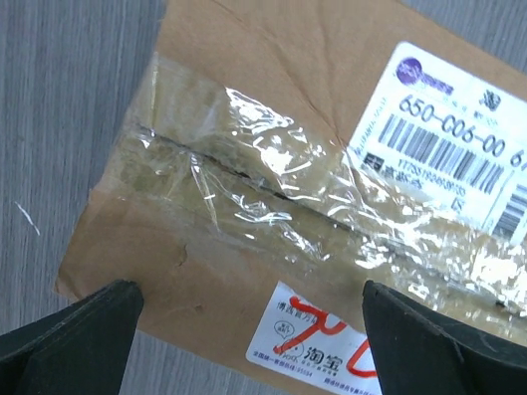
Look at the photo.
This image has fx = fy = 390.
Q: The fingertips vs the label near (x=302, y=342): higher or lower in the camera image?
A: higher
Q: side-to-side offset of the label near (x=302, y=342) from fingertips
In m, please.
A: 0.021 metres right
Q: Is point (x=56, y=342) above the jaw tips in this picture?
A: no
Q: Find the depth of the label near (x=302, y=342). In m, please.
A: 0.156 metres
